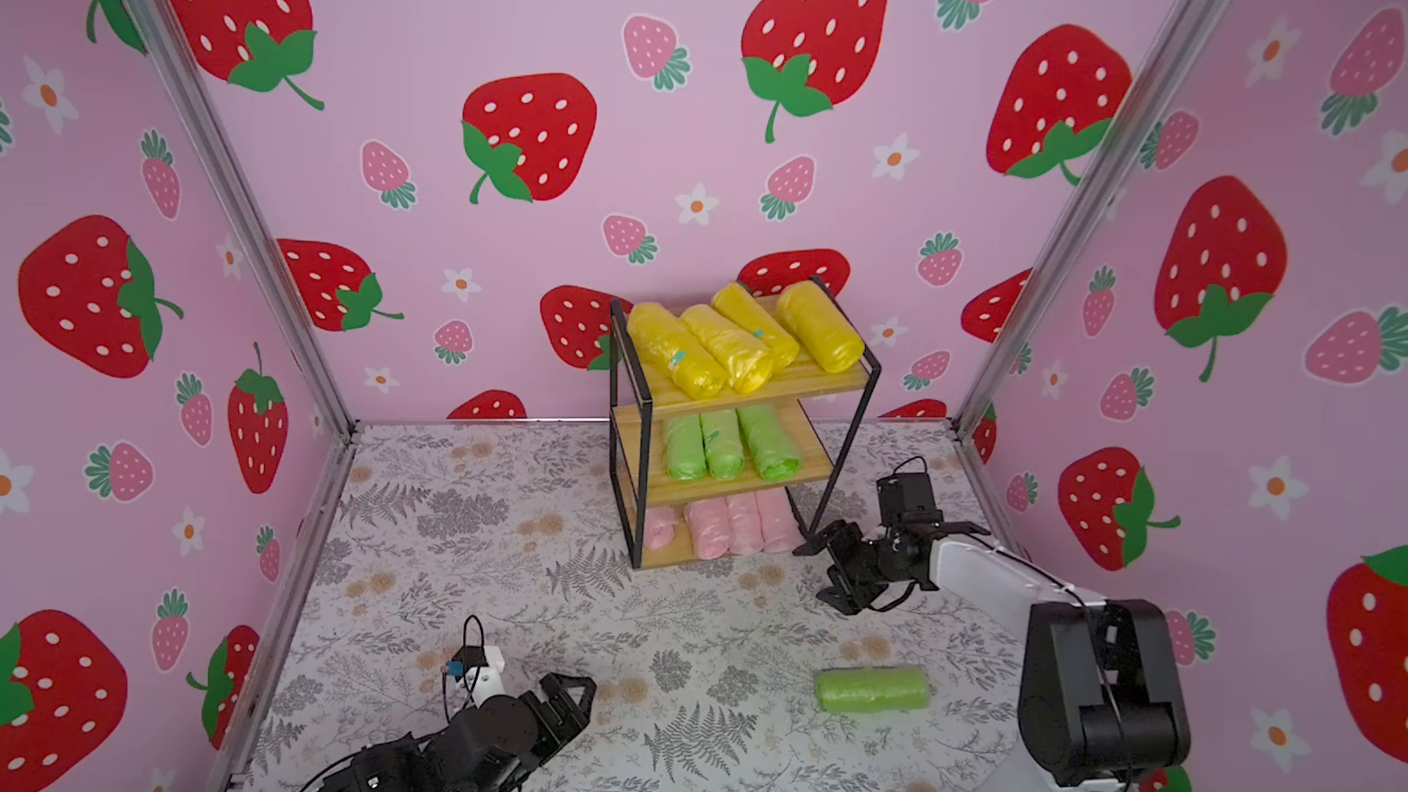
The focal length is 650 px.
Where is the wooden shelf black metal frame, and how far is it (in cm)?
(733, 476), 91.4 cm
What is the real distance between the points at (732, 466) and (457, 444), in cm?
55.0
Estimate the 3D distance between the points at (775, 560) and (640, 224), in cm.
56.1
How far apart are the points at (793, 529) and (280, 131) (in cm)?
91.7
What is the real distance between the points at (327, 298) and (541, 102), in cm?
47.1
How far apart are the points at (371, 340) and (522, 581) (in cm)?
49.3
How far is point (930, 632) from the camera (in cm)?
96.3
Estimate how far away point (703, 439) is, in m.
0.93
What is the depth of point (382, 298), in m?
1.07
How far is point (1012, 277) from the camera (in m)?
1.04
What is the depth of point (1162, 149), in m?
0.82
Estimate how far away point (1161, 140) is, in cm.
83.0
